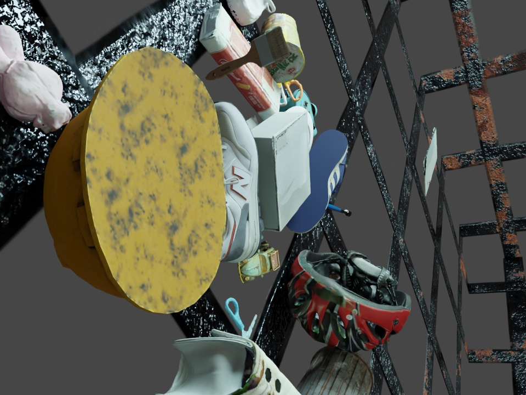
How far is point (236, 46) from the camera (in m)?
0.86
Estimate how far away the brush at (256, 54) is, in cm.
76.6
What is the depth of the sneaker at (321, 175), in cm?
103.2
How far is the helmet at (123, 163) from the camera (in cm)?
50.9
